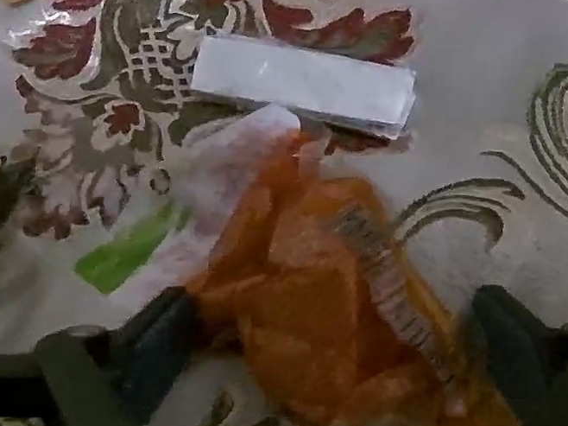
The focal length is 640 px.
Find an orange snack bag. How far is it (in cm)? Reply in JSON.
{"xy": [346, 337], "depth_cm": 13.7}
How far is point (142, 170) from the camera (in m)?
0.193
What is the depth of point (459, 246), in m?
0.166
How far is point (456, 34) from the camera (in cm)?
20.5
